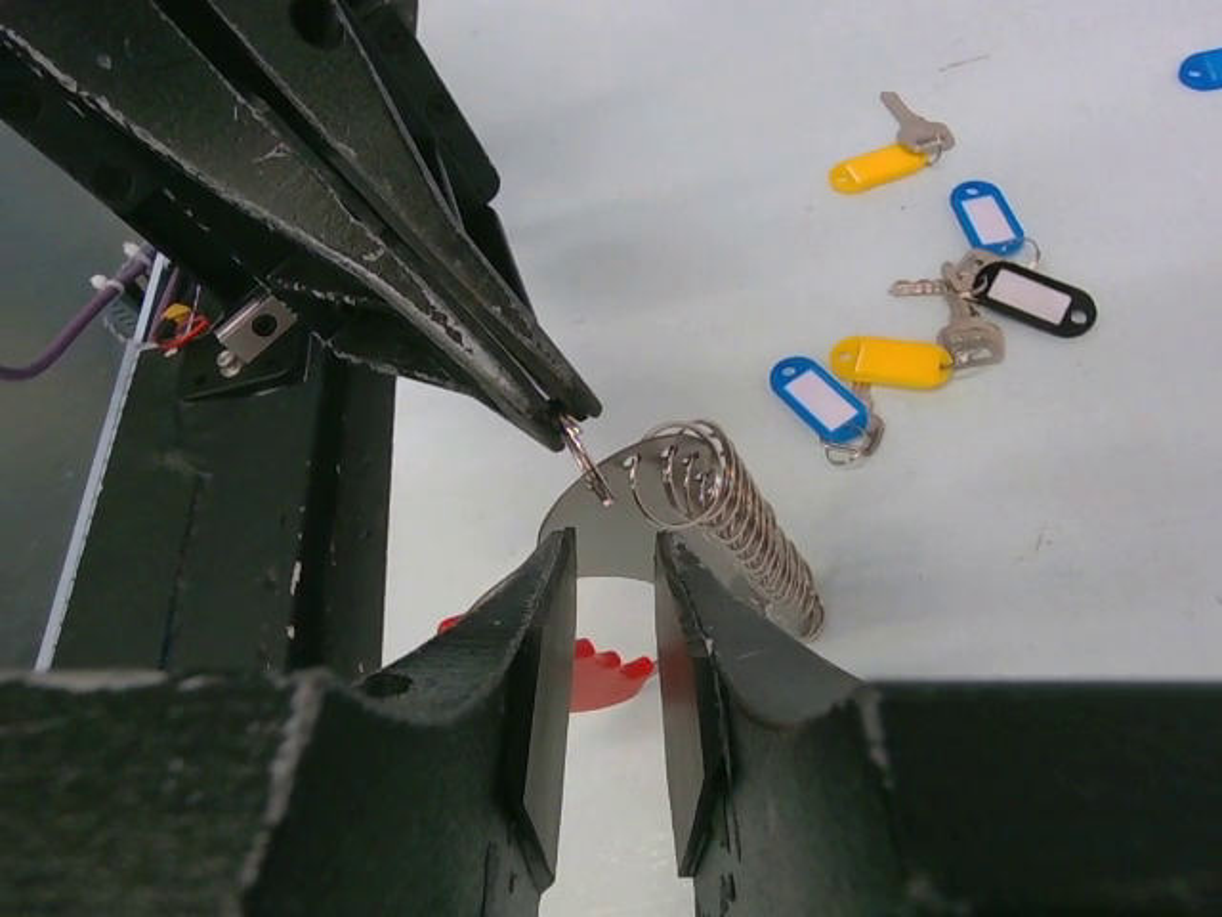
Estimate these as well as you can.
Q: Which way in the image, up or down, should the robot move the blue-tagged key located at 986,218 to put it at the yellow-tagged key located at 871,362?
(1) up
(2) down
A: 2
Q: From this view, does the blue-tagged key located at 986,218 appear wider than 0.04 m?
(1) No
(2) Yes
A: 1
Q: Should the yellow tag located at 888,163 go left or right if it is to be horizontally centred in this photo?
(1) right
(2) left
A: 2
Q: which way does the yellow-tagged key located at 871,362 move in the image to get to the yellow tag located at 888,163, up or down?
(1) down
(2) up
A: 2
